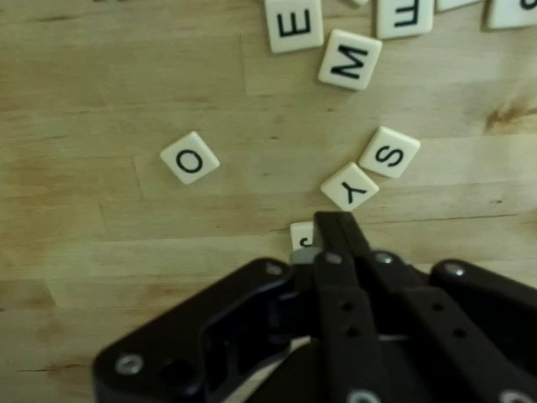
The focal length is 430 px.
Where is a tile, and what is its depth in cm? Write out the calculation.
Location: (189, 158)
Edge pixels: (176, 141), (203, 176)
Apparent size = √((203 - 176)² + (176 - 141)²) = 44 px
Actual size ≈ 1.9 cm
Distance from the camera = focal length × actual size / apparent size = 430 × 1.9 / 44 = 18.6 cm
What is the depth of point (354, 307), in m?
0.097
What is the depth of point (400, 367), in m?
0.086
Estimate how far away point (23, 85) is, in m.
0.169
